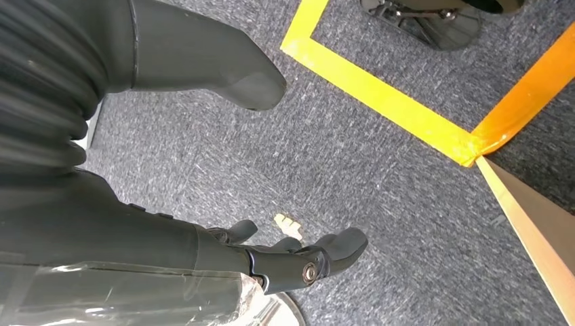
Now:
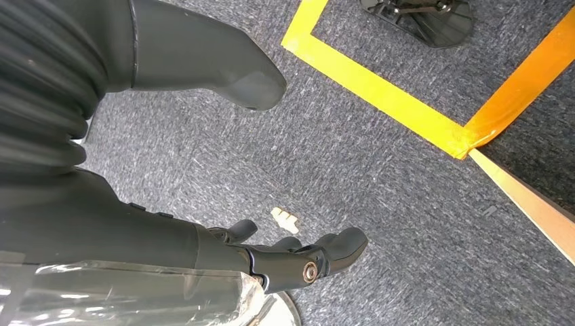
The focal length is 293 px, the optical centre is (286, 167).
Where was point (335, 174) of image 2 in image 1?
[338, 181]
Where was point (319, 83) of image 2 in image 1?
[320, 88]
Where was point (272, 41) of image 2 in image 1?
[271, 45]
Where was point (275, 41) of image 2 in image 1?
[274, 45]
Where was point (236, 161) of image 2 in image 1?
[238, 168]
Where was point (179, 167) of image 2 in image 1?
[182, 173]
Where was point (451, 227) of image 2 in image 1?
[458, 236]
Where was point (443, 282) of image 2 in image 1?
[450, 291]
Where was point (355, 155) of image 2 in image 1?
[358, 161]
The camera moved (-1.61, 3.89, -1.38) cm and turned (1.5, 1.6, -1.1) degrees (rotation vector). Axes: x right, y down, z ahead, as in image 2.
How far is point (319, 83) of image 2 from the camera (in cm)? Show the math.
Match in image 1: (320, 88)
Lens distortion: small
Without the rotation = (320, 88) rotated by (-1.5, -1.6, 1.1) degrees = (313, 97)
Disparity in y = 97 − 83 = 14 px
Pixels from centre = 97 − 167 = -70 px
Depth = (focal length × move down − pixels from centre × move ahead) ÷ disparity = (293 × 3.89 − (-70) × (-1.38)) ÷ 14 = (1139.77 − 96.6) ÷ 14 = 1043.17 ÷ 14 = 74.5 cm
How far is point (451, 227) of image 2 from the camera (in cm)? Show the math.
Match in image 1: (458, 236)
Lens distortion: small
Without the rotation = (458, 236) rotated by (-1.5, -1.6, 1.1) degrees = (447, 246)
Disparity in y = 246 − 227 = 19 px
Pixels from centre = 246 − 167 = 79 px
Depth = (focal length × move down − pixels from centre × move ahead) ÷ disparity = (293 × 3.89 − 79 × (-1.38)) ÷ 19 = (1139.77 − (-109.02)) ÷ 19 = 1248.79 ÷ 19 = 65.7 cm
